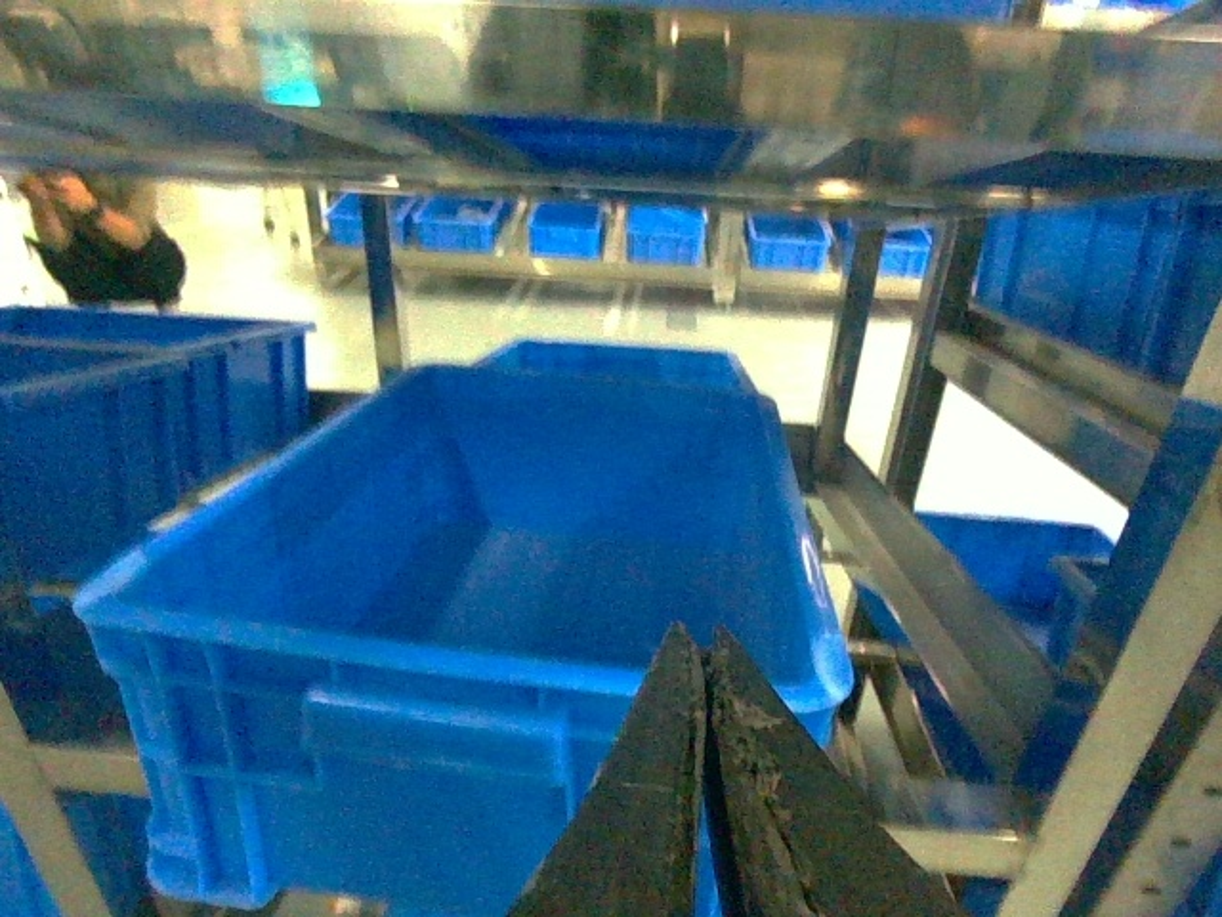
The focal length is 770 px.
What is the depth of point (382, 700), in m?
0.301
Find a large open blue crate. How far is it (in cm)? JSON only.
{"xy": [478, 554], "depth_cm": 70.6}
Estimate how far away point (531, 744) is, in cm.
29.4
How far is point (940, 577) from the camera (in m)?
0.736
